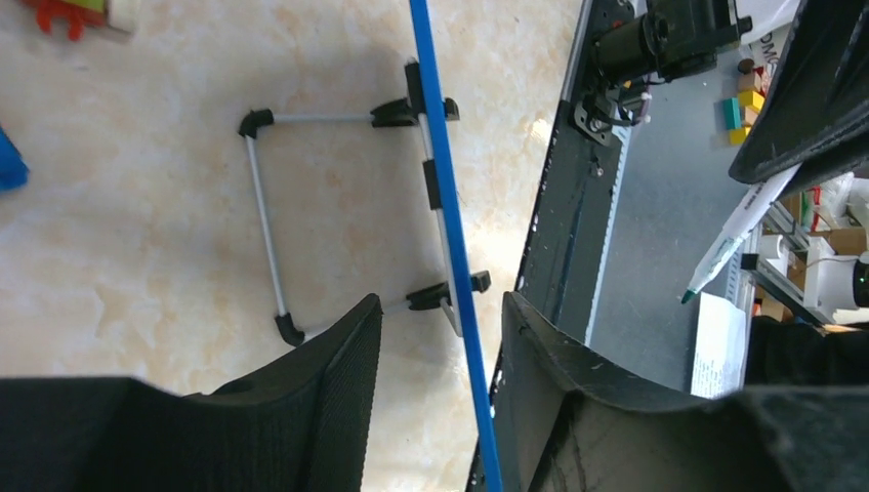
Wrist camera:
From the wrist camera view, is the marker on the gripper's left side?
No
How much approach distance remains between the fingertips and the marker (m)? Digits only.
0.047
